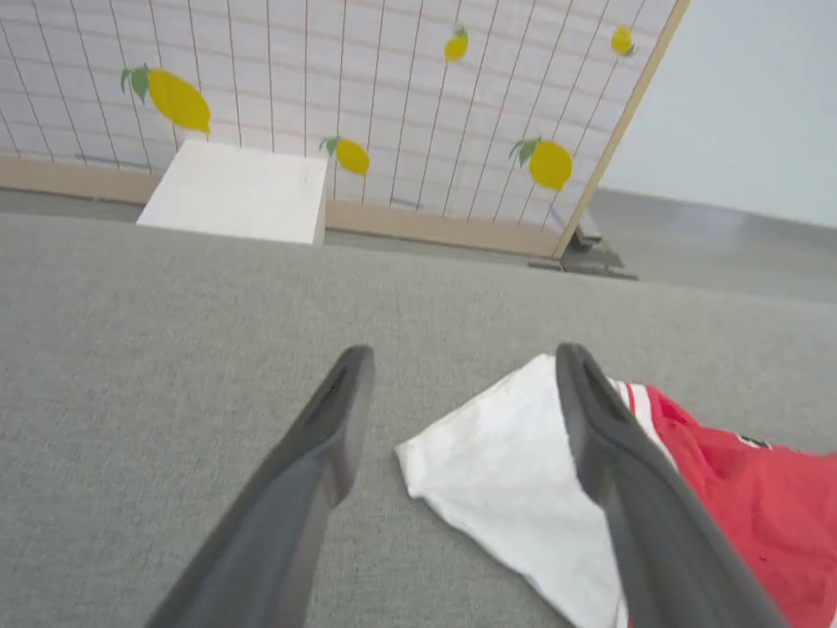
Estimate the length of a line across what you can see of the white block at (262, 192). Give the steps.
Actual span ~ 23.1 cm
Edge pixels: (160, 181), (323, 200)
Span in the image = sqrt((323 - 160)**2 + (200 - 181)**2) = 164 px
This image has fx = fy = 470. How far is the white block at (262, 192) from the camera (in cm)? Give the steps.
Depth = focal length * actual span / span in the image = 470 * 23.1 / 164 = 66.2 cm
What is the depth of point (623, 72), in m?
0.714
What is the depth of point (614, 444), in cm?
8.0
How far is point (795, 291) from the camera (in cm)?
111.7
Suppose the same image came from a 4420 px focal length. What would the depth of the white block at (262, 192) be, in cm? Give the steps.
Depth = focal length * actual span / span in the image = 4420 * 23.1 / 164 = 622.6 cm
